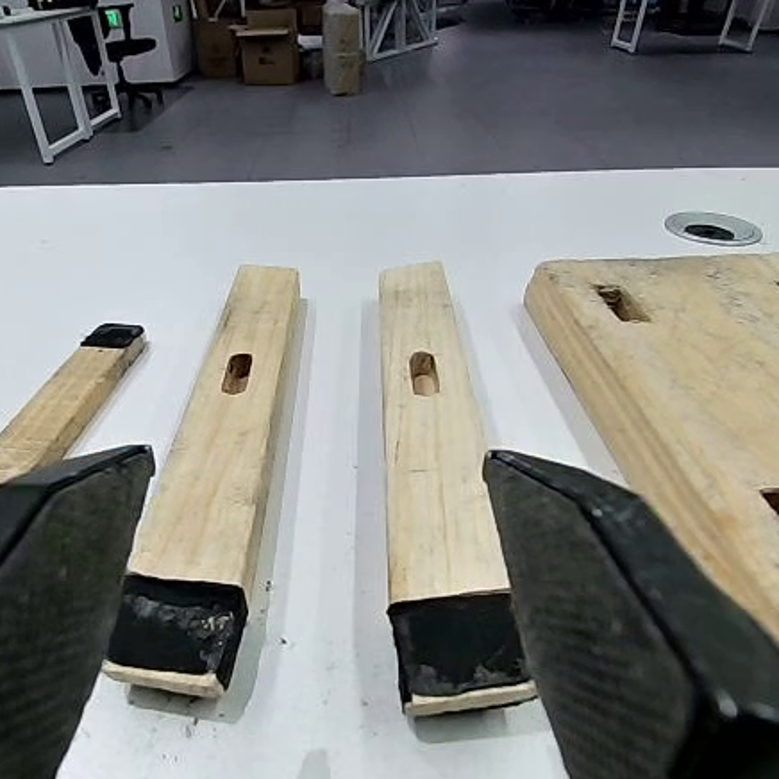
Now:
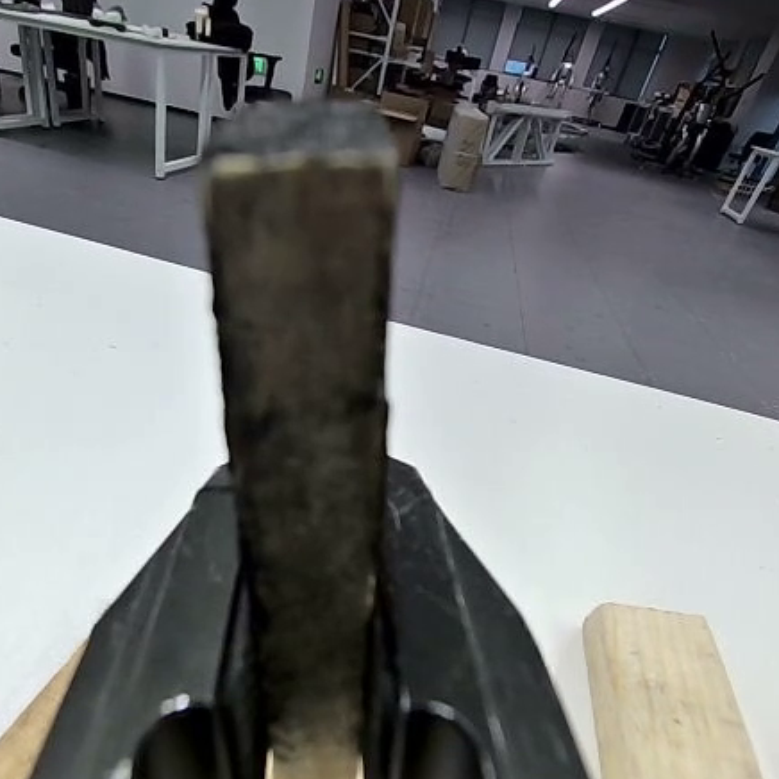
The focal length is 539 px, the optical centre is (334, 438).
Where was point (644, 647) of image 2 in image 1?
[398, 279]
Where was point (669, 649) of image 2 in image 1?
[413, 276]
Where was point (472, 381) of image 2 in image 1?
[317, 200]
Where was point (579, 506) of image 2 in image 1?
[390, 247]
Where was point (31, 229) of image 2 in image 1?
out of view
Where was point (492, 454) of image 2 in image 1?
[330, 236]
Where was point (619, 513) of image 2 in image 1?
[418, 245]
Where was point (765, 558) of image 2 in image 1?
[518, 245]
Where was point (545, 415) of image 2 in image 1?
[373, 207]
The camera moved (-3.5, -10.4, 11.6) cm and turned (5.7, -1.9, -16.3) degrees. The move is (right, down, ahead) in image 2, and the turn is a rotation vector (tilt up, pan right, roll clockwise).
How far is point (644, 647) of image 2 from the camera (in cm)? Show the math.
Same point in image 1: (398, 279)
Lens distortion: small
With the camera's turn undone = (398, 279) rotated by (-5.7, 1.9, 16.3) degrees = (448, 361)
Parallax in y = 361 − 647 = -286 px
Pixels from centre = 361 − 438 = -77 px
Depth = (focal length × move down − pixels from centre × move ahead) ÷ parallax = (539 × (-10.4) − (-77) × 11.6) ÷ (-286) = (-5605.6 − (-893.2)) ÷ (-286) = -4712.4 ÷ (-286) = 16.5 cm
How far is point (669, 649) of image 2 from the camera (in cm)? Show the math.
Same point in image 1: (413, 276)
Lens distortion: small
With the camera's turn undone = (413, 276) rotated by (-5.7, 1.9, 16.3) degrees = (463, 362)
Parallax in y = 362 − 649 = -287 px
Pixels from centre = 362 − 438 = -76 px
Depth = (focal length × move down − pixels from centre × move ahead) ÷ parallax = (539 × (-10.4) − (-76) × 11.6) ÷ (-287) = (-5605.6 − (-881.6)) ÷ (-287) = -4724 ÷ (-287) = 16.5 cm
